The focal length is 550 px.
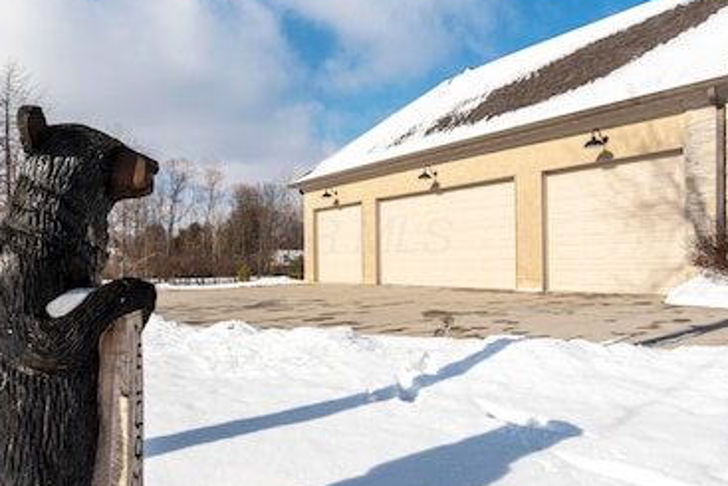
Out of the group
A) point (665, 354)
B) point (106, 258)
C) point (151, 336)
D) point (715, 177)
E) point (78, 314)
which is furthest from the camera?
point (715, 177)

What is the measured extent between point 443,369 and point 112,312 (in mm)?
3535

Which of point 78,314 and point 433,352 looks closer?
point 78,314

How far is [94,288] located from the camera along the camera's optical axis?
5.09ft

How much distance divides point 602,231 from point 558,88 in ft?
13.2

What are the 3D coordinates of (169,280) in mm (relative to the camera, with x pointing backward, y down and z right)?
(-23949, 1657, -8731)

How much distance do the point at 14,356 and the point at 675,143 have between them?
39.0 ft

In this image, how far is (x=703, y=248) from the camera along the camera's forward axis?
34.4 feet

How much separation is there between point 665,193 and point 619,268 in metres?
1.69

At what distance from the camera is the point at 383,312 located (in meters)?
9.37

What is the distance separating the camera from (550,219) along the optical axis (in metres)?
12.6

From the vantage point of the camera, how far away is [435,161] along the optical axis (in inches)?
595

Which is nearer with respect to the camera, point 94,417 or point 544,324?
point 94,417

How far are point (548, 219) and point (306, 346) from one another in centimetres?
873

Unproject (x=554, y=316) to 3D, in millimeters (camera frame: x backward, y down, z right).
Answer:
(-8258, 1060, 2739)

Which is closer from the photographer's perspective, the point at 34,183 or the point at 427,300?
the point at 34,183

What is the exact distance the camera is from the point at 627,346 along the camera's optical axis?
518 cm

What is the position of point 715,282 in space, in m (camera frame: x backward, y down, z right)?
(-10.06, 0.68, 6.06)

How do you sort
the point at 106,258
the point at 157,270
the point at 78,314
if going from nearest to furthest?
the point at 78,314 < the point at 106,258 < the point at 157,270

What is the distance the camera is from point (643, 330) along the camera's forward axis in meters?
6.72

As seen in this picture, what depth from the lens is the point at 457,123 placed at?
1578 cm

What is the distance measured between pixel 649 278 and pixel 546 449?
9377 mm

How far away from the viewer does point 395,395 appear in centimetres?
407
